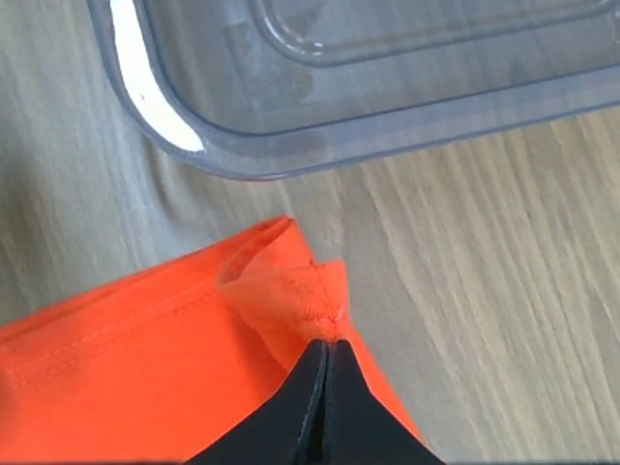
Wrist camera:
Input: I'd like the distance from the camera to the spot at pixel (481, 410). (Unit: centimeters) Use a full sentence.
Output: The spot at pixel (481, 410) appears at a camera distance of 27.7 centimeters.
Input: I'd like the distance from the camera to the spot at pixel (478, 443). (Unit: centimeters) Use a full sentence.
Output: The spot at pixel (478, 443) appears at a camera distance of 27.5 centimeters.
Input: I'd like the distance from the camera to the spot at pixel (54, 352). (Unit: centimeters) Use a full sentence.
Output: The spot at pixel (54, 352) appears at a camera distance of 25.4 centimeters.
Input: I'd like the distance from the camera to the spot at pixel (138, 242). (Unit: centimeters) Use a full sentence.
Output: The spot at pixel (138, 242) appears at a camera distance of 26.6 centimeters.
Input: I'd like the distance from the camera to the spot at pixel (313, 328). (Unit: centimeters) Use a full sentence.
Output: The spot at pixel (313, 328) appears at a camera distance of 15.2 centimeters.
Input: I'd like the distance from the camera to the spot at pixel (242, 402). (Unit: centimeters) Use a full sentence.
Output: The spot at pixel (242, 402) appears at a camera distance of 26.2 centimeters.
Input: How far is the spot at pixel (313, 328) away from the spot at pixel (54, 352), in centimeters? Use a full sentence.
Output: A string stretched from the spot at pixel (313, 328) to the spot at pixel (54, 352) would measure 14.5 centimeters.
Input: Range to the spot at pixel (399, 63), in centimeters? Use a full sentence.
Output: The spot at pixel (399, 63) is at a depth of 29.1 centimeters.
